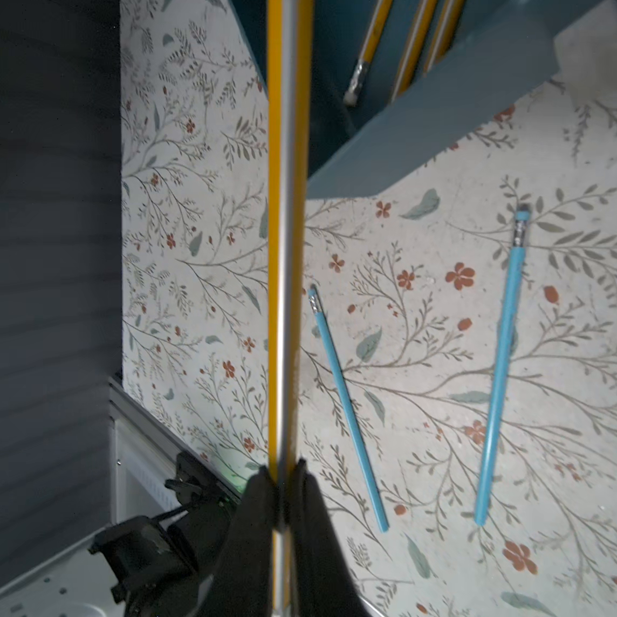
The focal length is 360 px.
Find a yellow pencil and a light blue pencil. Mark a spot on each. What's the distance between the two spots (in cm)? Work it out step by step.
Yellow pencil: at (379, 11), depth ≈ 17.1 cm
Light blue pencil: at (505, 337), depth ≈ 21.5 cm
Difference in the image plane ≈ 17.2 cm
Depth difference = 21.5 - 17.1 = 4.4 cm
Total distance = sqrt(difference in the image plane^2 + depth difference^2) = sqrt(17.2^2 + 4.4^2) = 17.8 cm
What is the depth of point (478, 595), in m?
0.248
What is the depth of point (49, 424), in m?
0.555
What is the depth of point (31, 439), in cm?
54.0
